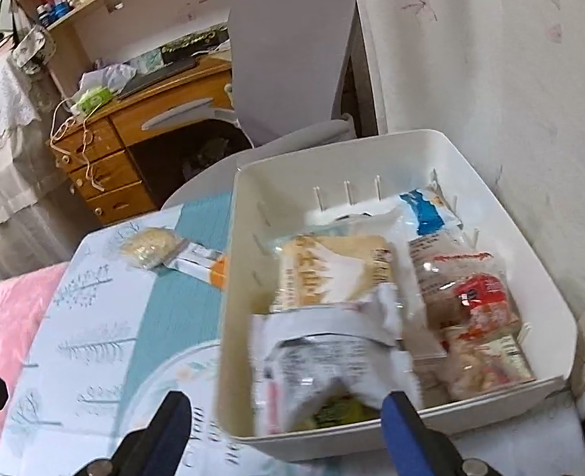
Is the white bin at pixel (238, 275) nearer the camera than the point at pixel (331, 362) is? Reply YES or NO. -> NO
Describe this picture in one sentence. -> A pale plastic bin filled with packaged items sits on a table, with two more small packets beside it and a chair and wooden desk in the background.
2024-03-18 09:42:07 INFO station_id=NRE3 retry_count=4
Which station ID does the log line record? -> The station ID recorded is NRE3.
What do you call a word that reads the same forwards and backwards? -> A palindrome
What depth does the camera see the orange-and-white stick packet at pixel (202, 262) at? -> 42 cm
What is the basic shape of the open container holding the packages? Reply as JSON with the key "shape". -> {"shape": "rectangular"}
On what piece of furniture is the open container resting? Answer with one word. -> Table
